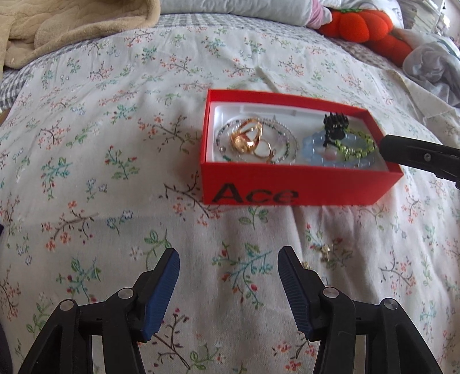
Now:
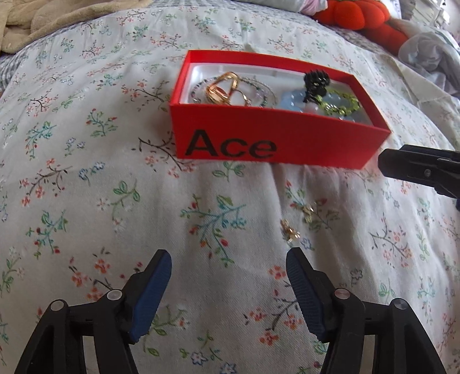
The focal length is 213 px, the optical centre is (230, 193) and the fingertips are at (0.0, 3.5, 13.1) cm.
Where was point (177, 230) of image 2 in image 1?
[210, 277]
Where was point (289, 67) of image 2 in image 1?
[308, 105]
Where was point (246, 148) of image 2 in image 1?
[270, 196]
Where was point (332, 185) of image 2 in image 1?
[347, 226]
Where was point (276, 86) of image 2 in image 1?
[296, 126]
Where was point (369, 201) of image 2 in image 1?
[379, 237]
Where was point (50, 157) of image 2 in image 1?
[71, 199]
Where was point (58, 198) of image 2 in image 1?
[86, 246]
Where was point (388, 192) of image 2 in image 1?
[397, 224]
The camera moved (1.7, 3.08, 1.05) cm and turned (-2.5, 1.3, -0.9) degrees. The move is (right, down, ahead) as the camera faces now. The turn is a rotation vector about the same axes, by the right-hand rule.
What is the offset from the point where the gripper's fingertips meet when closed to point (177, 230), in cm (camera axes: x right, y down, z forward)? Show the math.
Same point in image 1: (210, 277)
Lens distortion: too large to triangulate
Depth ≈ 13.9 cm
Right of the camera ≈ -3.6 cm
Down from the camera ≈ 2.5 cm
Offset = (right, down, depth) − fingertips = (-3.6, 2.5, 13.9) − (0.0, 3.5, 13.1) = (-3.6, -1.0, 0.8) cm
Is that point where the fingertips would close? maybe
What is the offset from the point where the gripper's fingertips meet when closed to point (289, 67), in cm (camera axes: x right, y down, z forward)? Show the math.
Same point in image 1: (308, 105)
Lens distortion: too large to triangulate
Depth ≈ 18.2 cm
Right of the camera ≈ 6.0 cm
Down from the camera ≈ -12.8 cm
Offset = (right, down, depth) − fingertips = (6.0, -12.8, 18.2) − (0.0, 3.5, 13.1) = (6.0, -16.3, 5.1) cm
Is that point where the fingertips would close? no
